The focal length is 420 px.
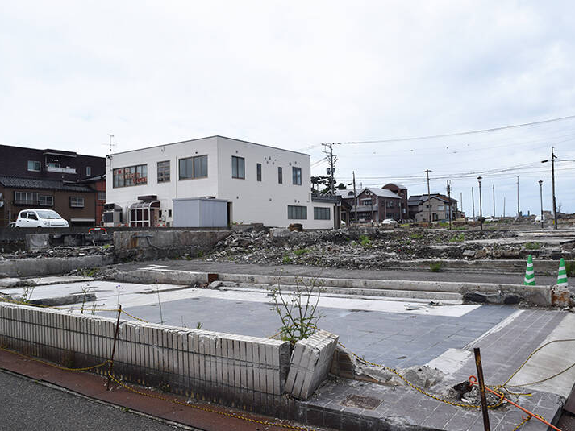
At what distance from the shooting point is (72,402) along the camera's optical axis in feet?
13.2

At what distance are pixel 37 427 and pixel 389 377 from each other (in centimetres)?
302

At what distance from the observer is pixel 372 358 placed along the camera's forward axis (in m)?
4.82

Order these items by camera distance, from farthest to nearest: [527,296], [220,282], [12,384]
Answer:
[220,282] → [527,296] → [12,384]

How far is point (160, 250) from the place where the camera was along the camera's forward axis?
1947 centimetres

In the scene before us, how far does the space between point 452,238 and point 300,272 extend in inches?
630

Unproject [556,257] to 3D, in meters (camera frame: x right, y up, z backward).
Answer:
(8.79, -1.37, -13.68)

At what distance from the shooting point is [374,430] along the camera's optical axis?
311 cm

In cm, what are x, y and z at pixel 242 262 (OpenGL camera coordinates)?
(-191, -199, -1797)

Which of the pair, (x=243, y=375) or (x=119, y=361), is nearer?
(x=243, y=375)

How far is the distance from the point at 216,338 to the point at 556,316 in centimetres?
577

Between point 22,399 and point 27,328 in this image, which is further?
point 27,328

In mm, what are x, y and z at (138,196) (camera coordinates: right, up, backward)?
(-13273, 1718, -37850)

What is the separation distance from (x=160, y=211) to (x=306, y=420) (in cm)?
3498

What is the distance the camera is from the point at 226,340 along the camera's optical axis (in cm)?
380

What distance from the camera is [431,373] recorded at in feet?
12.8

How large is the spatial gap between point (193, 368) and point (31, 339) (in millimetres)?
2796

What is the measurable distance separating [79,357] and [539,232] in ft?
112

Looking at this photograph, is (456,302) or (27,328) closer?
(27,328)

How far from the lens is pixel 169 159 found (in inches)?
1436

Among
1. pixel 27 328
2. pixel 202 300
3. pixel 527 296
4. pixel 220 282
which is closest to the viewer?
pixel 27 328

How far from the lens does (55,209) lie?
43964mm

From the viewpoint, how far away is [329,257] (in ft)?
54.6
